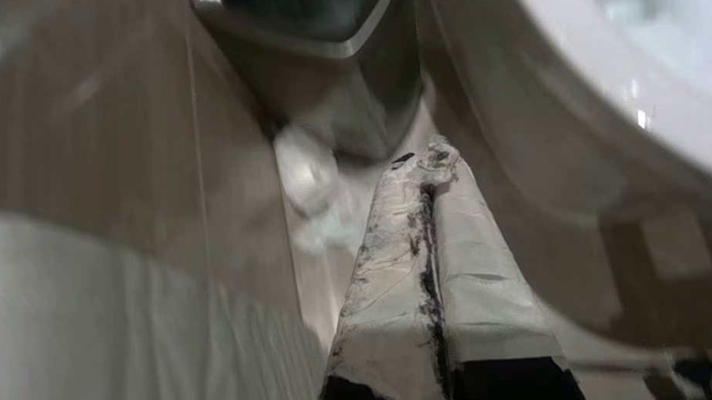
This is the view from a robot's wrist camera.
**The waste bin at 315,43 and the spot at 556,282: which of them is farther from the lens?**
The spot at 556,282

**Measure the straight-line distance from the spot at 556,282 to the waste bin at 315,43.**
About 0.446 m

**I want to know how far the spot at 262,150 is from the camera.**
About 0.764 m

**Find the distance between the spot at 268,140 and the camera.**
About 0.811 m

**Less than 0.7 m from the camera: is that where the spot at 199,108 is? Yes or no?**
Yes

